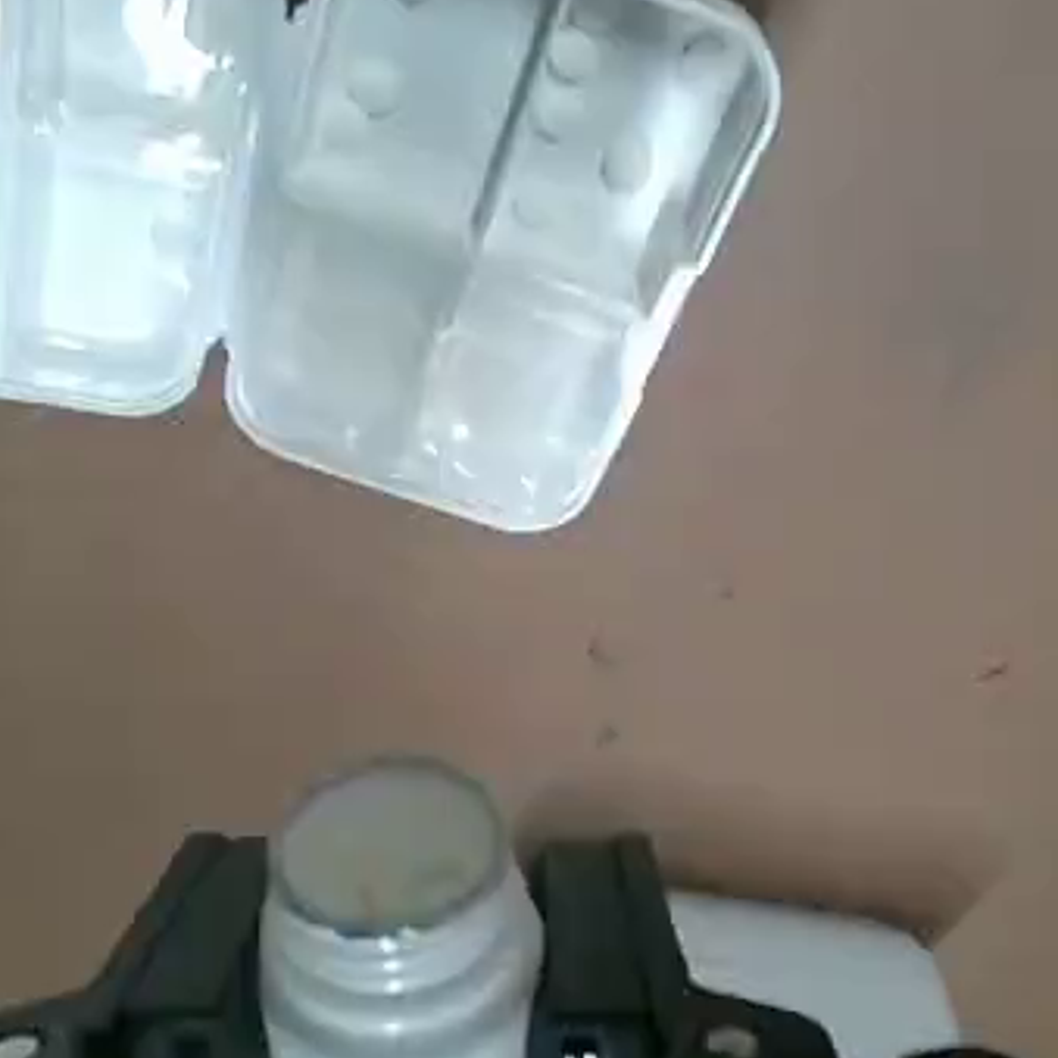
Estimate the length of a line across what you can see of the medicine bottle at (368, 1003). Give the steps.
Physical size ≈ 2.6 cm
Opposite edges: (263, 1005), (532, 1002)
Apparent size = sqrt((532 - 263)^2 + (1005 - 1002)^2) = 269 px
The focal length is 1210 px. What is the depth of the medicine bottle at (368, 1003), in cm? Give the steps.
Depth = focal length * physical size / apparent size = 1210 * 2.6 / 269 = 11.7 cm
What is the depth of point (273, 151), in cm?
20.2
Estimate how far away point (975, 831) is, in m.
0.362
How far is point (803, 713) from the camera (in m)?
0.325
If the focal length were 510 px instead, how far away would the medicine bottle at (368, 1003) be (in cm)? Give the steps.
Depth = focal length * physical size / apparent size = 510 * 2.6 / 269 = 4.9 cm
